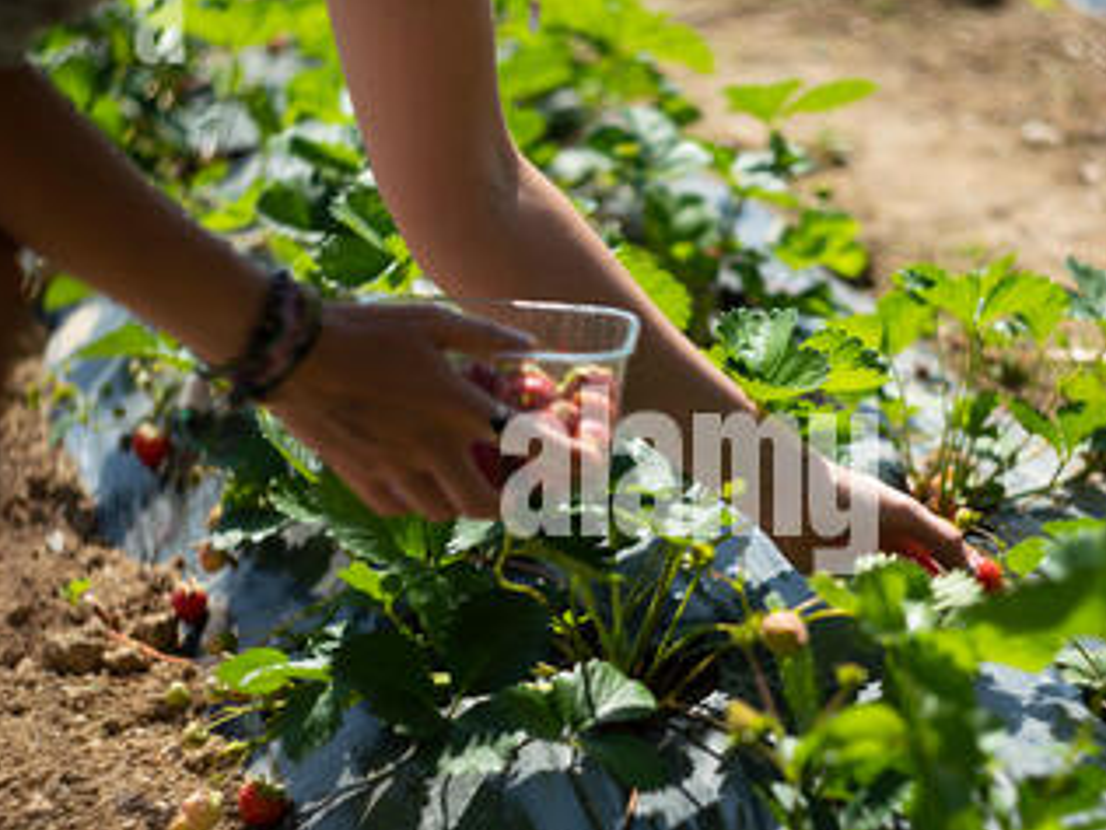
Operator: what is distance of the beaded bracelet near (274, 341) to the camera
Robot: Estimated at 93.0 centimeters.
